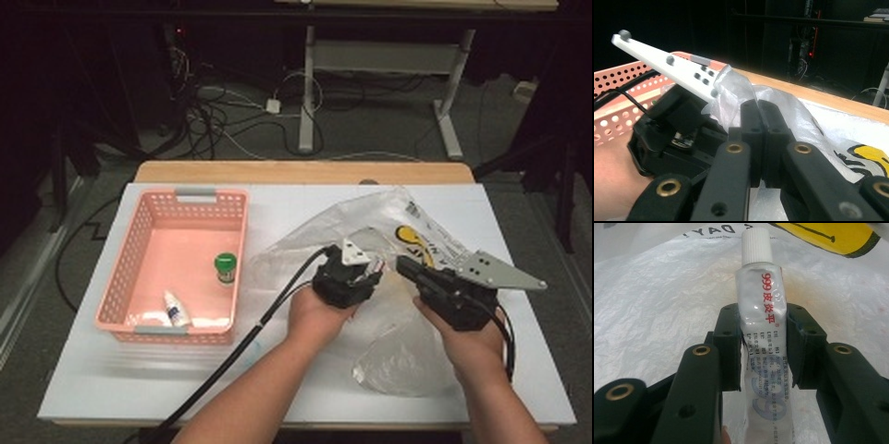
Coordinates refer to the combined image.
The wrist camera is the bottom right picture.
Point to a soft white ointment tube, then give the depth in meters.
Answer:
[765,343], 0.097 meters

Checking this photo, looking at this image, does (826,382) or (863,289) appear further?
(863,289)

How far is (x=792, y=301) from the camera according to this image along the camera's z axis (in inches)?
7.24

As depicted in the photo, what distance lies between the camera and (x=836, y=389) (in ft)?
0.211

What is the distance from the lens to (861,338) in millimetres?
164

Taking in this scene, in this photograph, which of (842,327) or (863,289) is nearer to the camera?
(842,327)

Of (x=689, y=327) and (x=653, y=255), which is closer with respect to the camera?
(x=689, y=327)

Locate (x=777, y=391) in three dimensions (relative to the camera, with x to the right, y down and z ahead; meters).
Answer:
(0.018, 0.029, 0.099)

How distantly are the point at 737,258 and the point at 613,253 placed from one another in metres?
0.123

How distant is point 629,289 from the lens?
177mm

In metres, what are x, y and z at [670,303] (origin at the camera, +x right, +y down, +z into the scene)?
(-0.060, -0.025, 0.172)

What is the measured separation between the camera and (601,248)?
206mm

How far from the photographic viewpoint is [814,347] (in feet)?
0.264

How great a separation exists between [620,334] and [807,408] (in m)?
0.145

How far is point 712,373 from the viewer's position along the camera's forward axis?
0.065 m

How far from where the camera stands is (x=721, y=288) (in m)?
0.186

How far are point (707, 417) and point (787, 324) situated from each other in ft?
0.205
